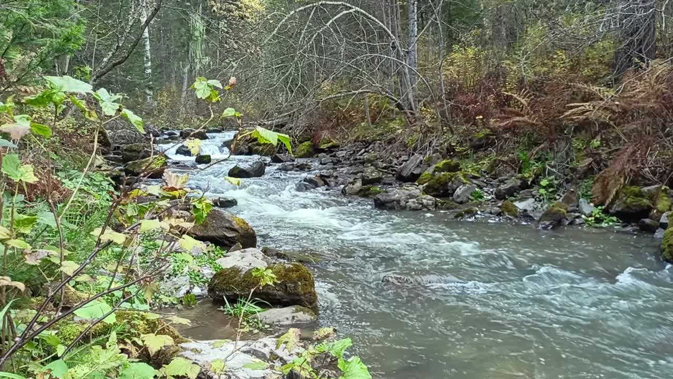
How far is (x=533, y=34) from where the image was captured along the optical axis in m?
11.6

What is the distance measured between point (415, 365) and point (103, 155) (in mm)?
13093

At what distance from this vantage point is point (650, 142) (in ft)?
25.9

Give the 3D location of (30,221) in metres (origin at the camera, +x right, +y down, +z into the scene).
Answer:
(-1.17, 0.12, 1.86)

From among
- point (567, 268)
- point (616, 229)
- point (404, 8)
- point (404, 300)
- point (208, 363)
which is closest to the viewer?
point (208, 363)

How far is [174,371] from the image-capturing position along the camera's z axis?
217cm

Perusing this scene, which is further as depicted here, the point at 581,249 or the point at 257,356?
the point at 581,249

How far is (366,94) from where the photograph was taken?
15.2 m

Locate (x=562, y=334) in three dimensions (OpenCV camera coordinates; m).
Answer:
(1.98, 1.26, 4.25)

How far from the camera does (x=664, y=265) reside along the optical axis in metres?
5.91

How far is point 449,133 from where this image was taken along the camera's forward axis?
12609 mm

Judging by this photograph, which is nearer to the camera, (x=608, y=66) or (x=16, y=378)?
(x=16, y=378)

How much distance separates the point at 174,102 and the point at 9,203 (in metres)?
25.7

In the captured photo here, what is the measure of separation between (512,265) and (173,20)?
2385 centimetres

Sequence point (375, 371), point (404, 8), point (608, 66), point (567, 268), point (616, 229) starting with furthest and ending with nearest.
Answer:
point (404, 8) > point (608, 66) > point (616, 229) > point (567, 268) > point (375, 371)

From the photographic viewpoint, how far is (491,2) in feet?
59.4

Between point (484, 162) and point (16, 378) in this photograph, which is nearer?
point (16, 378)

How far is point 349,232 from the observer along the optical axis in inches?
313

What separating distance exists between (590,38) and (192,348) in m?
9.39

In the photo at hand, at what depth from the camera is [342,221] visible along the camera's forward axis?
864cm

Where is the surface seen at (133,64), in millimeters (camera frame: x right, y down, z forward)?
(-8663, -5323, 20734)

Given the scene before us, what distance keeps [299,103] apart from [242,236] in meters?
6.41

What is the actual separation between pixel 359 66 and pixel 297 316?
34.1ft
